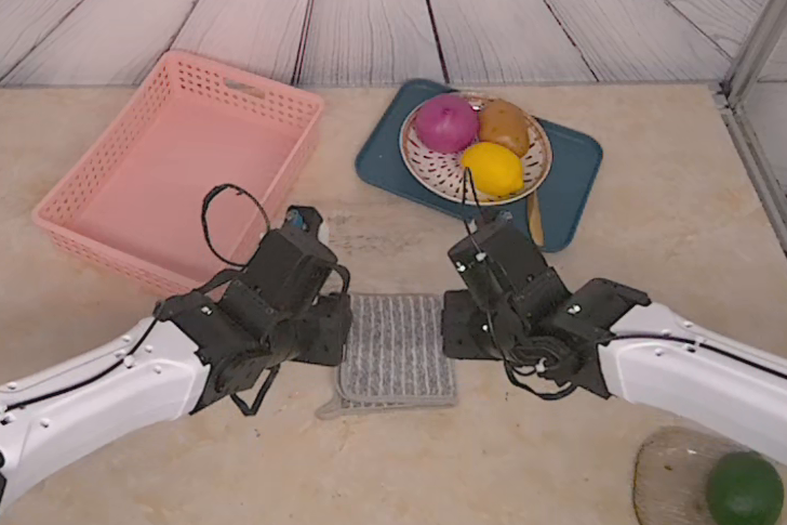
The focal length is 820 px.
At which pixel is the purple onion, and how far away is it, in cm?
(443, 123), 110.9 cm
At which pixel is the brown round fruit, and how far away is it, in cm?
(497, 119), 112.5 cm
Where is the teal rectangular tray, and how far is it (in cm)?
(382, 160), 114.3 cm
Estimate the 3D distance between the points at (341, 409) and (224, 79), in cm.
49.4
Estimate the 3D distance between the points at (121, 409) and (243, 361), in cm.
11.0
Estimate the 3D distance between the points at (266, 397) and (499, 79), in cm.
70.8
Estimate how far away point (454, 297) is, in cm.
78.7
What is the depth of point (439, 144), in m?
1.12
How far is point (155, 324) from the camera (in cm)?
58.1
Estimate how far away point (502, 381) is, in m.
0.94
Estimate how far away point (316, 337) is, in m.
0.77
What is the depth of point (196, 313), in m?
0.63
